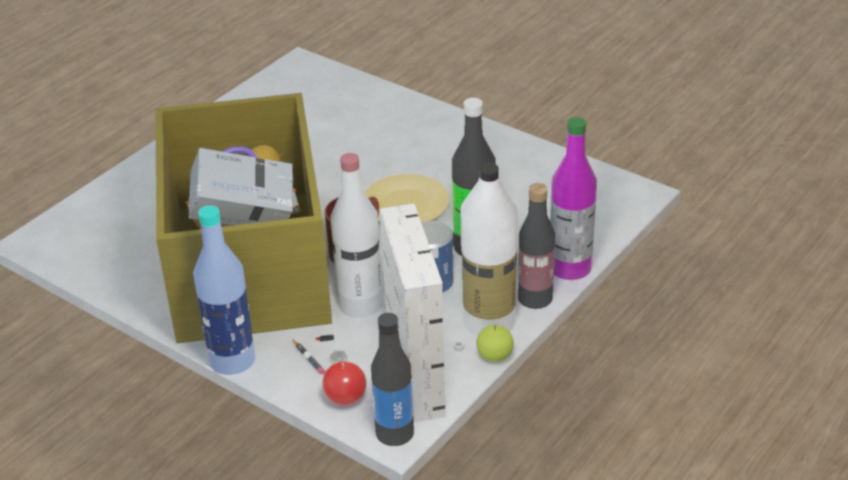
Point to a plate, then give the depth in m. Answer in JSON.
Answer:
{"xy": [411, 192], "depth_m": 2.579}

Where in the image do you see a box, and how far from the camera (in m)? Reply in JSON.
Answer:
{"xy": [415, 305], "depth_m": 1.973}

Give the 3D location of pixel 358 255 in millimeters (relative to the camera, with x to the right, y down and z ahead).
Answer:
(-106, 25, 2229)

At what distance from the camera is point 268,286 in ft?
7.323

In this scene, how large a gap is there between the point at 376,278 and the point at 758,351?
125.2 centimetres

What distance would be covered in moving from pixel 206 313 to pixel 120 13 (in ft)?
8.581

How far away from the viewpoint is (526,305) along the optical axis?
7.604 feet

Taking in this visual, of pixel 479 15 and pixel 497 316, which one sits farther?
pixel 479 15

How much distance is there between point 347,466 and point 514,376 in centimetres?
45.4

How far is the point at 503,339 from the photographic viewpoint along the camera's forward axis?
2187 millimetres

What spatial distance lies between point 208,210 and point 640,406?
4.400 ft

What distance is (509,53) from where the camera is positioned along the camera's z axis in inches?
167.34

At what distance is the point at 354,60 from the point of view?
167.15 inches

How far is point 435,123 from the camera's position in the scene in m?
2.766

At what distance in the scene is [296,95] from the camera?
2.454 meters

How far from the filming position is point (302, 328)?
2.297m

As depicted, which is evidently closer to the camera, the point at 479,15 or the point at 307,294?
the point at 307,294

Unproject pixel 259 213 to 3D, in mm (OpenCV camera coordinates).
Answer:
(-265, -43, 2218)

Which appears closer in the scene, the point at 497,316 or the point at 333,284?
the point at 497,316
